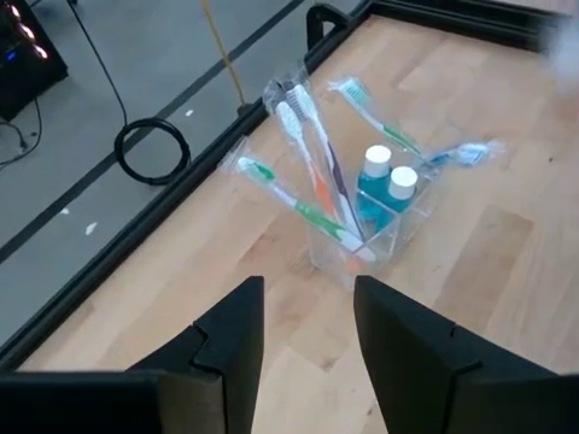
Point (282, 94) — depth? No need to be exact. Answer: Approximately 32 cm
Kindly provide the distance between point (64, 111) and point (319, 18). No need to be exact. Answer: Approximately 180 cm
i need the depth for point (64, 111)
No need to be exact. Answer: Approximately 195 cm
